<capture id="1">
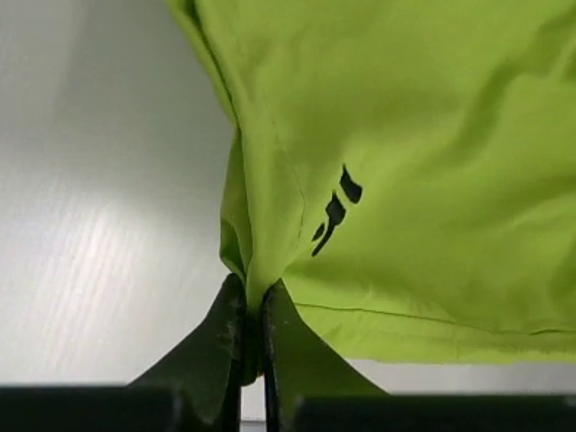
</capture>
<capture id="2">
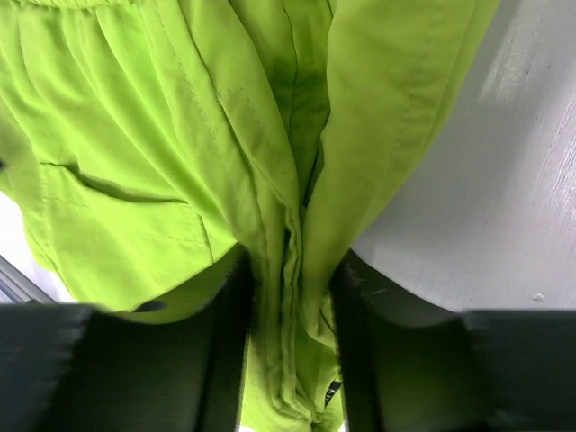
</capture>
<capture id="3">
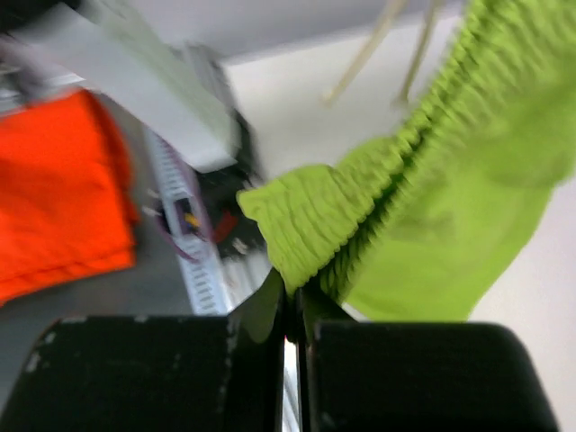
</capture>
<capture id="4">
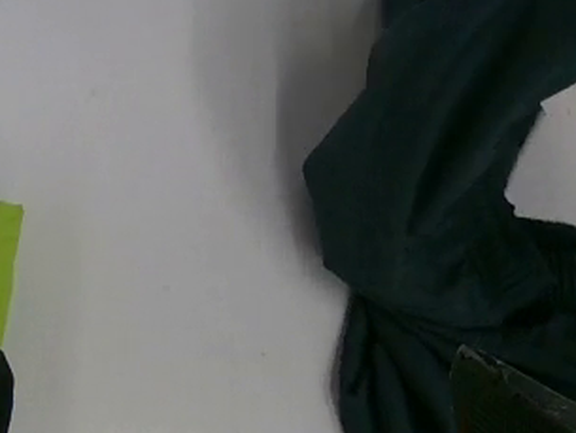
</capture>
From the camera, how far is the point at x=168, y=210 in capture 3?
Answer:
The depth is 50.3 centimetres.
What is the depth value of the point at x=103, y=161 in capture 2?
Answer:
The depth is 19.4 centimetres.
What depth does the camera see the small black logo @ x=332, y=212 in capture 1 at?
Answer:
The camera is 28.9 centimetres from the small black logo @ x=332, y=212 in capture 1.
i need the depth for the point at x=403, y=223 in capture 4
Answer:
Its depth is about 39.0 centimetres.
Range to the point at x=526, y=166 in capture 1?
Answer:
It's roughly 37.2 centimetres from the lens.
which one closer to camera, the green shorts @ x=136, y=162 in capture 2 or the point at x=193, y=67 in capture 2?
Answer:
Pretty sure it's the point at x=193, y=67 in capture 2.
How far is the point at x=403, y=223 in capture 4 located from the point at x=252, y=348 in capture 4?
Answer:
About 11.0 centimetres apart.
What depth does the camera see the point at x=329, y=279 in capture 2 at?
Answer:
About 13.6 centimetres.
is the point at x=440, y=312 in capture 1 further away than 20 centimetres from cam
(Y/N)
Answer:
Y
